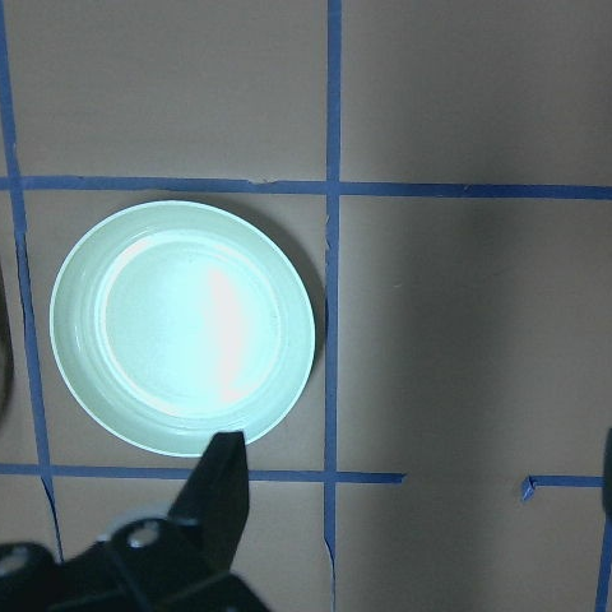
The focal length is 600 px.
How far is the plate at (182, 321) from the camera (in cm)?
46.1
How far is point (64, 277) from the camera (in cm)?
44.3
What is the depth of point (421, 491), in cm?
49.8
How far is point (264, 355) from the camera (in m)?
0.468
